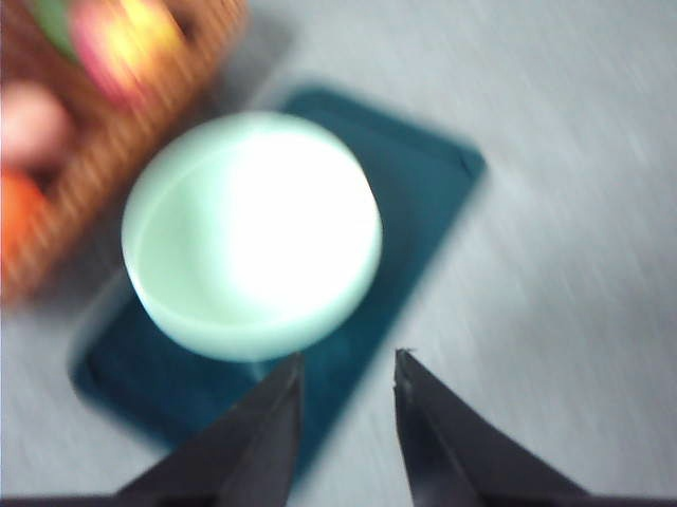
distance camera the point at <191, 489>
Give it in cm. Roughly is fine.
7 centimetres
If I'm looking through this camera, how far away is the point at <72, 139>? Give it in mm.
346 millimetres
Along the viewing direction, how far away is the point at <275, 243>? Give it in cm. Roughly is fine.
30 centimetres
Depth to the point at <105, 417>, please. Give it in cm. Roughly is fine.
28 centimetres
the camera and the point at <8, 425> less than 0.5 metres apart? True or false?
true
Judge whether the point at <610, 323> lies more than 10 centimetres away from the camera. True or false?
true
